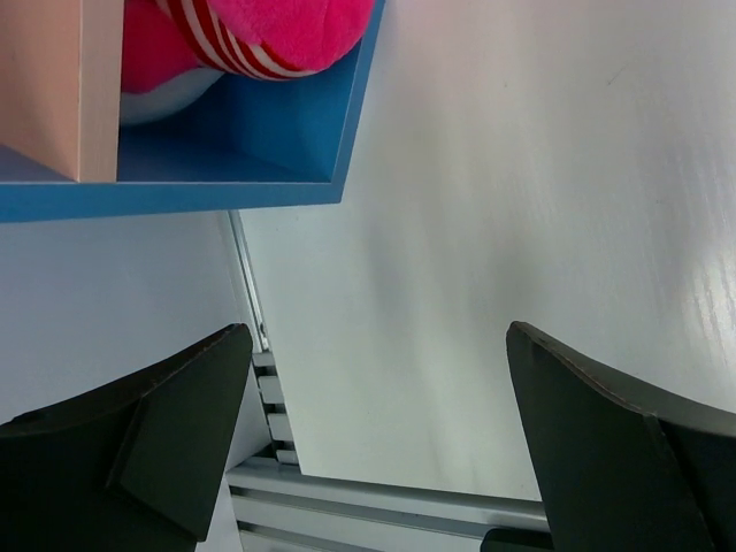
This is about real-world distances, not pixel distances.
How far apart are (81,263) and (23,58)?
178 millimetres

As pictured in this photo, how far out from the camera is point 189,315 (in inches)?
13.44

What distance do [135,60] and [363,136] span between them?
111 mm

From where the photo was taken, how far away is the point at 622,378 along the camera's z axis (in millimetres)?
94

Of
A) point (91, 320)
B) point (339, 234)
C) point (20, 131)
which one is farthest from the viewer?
point (91, 320)

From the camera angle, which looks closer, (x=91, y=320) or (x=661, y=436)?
(x=661, y=436)

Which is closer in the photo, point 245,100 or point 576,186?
point 576,186

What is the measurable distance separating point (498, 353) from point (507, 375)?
0.46 inches

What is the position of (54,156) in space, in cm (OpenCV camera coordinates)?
(-9.8, -3.7, 13.7)

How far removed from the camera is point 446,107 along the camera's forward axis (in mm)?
214

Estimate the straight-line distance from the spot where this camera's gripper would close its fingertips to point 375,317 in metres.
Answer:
0.107

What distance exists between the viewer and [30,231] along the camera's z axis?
262mm

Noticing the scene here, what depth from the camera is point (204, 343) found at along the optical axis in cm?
12.1

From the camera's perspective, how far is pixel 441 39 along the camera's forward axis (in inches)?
8.26

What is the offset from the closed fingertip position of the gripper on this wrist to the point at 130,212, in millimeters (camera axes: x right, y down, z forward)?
(-83, -41, 1)

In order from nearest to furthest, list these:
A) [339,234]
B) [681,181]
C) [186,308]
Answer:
[681,181] → [339,234] → [186,308]

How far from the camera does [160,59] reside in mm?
181

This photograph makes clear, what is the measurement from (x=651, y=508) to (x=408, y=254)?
17.7cm

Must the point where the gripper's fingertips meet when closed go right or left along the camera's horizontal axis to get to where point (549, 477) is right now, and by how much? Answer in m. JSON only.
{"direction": "right", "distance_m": 0.043}

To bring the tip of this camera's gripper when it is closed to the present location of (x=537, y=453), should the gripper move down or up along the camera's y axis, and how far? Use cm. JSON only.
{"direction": "down", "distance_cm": 2.8}

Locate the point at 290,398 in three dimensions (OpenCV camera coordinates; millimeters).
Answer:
(-56, 82, 303)

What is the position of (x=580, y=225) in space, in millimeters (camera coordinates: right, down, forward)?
(89, -22, 193)

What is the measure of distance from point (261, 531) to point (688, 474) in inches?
13.97

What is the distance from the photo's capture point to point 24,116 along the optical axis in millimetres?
142

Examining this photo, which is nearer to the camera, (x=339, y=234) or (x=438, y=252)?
(x=438, y=252)

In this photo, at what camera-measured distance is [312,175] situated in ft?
0.805

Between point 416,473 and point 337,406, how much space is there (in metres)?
0.062
